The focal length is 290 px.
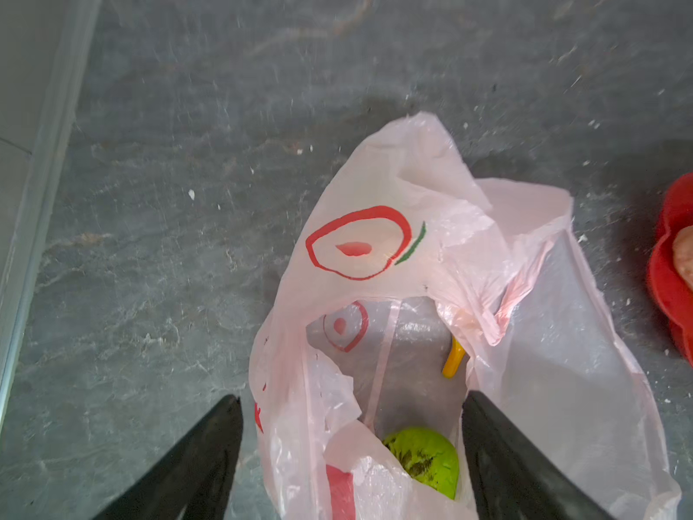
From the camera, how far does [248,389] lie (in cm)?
30.6

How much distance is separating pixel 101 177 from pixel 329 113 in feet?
0.892

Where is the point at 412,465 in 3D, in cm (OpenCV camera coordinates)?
(5.3, 15.3, 23.9)

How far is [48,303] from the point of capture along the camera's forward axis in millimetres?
316

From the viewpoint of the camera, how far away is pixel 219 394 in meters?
0.305

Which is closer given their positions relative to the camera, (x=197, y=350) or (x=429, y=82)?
(x=197, y=350)

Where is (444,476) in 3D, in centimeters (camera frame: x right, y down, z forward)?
(7.9, 16.2, 23.9)

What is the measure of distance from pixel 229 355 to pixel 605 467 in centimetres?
32.9

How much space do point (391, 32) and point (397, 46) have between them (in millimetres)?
20

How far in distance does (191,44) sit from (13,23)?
8.34 inches

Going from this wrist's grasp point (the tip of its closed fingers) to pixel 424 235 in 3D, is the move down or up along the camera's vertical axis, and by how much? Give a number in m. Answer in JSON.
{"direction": "up", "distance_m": 0.060}

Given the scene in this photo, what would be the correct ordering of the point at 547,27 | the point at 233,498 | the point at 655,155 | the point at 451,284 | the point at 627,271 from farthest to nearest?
the point at 547,27, the point at 655,155, the point at 627,271, the point at 233,498, the point at 451,284

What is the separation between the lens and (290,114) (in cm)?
34.8

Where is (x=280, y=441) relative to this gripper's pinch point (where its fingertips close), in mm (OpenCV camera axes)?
(-34, 36, 51)

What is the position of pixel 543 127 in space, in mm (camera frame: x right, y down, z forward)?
(247, -155, 352)

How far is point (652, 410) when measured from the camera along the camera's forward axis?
0.202m

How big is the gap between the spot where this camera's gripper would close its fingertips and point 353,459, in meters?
0.092

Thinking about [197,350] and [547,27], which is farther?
[547,27]

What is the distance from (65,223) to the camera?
12.88 inches

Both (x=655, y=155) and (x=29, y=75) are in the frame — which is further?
(x=29, y=75)

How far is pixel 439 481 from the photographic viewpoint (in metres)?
0.236

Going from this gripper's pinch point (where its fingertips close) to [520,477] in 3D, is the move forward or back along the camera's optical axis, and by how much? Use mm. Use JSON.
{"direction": "back", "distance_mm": 26}

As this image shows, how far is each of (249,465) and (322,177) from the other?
11.39 inches

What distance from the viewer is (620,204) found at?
34.0cm

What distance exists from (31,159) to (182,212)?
0.243m

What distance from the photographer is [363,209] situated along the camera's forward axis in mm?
171

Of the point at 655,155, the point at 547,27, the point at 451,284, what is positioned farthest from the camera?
the point at 547,27
